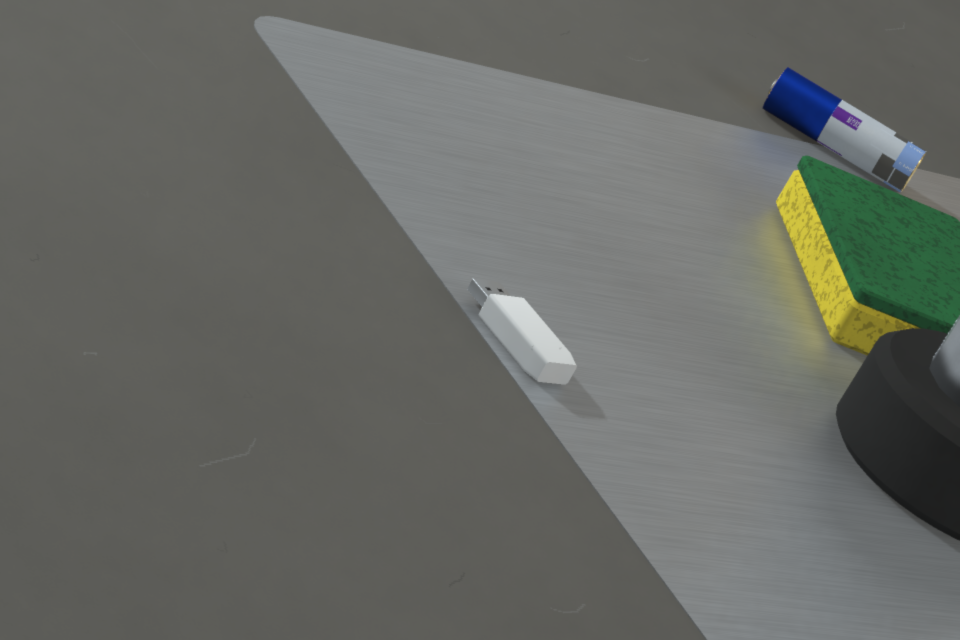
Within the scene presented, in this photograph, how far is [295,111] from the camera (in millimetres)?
1085

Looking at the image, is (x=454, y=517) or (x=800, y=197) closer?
(x=454, y=517)

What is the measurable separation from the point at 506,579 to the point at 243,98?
10.60 inches

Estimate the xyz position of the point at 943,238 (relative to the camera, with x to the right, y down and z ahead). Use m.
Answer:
(0.183, -0.032, 1.216)

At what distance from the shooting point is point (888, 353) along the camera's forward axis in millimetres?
1054

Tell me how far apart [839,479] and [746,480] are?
0.162 ft

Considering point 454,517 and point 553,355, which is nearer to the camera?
point 454,517

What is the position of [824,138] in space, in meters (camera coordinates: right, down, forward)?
(0.148, -0.078, 1.316)

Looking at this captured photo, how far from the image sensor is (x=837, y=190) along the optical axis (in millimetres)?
1205

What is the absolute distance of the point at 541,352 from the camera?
3.231 feet

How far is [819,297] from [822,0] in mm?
392

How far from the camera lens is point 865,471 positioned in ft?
3.44

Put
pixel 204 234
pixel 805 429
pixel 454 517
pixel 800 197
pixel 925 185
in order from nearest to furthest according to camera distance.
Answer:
pixel 454 517, pixel 204 234, pixel 805 429, pixel 800 197, pixel 925 185

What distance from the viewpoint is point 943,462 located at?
102.5 centimetres

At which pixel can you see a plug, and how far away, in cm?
(523,333), 99.1 cm

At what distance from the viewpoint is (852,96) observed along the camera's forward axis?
1406mm

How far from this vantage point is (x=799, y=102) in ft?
4.31

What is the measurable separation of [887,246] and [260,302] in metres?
0.32
